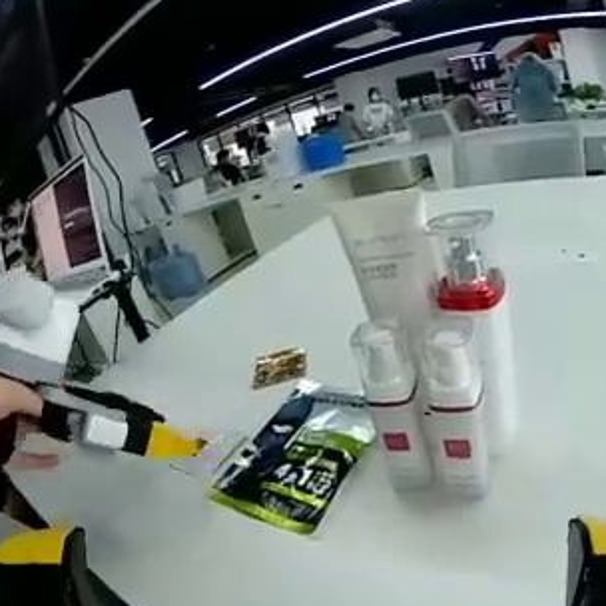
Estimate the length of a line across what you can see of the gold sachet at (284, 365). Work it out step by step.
True span: about 6.3 cm
Opposite edges: (254, 373), (305, 361)
Span in pixels = sqrt((305 - 254)^2 + (373 - 361)^2) = 52 px
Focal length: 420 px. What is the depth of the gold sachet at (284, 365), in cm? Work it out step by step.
Distance = focal length * true span / span in pixels = 420 * 6.3 / 52 = 50.9 cm
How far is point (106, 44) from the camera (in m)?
2.720
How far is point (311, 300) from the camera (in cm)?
64.5
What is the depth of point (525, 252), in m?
0.562
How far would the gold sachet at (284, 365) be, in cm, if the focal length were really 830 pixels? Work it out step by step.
Distance = focal length * true span / span in pixels = 830 * 6.3 / 52 = 100.6 cm
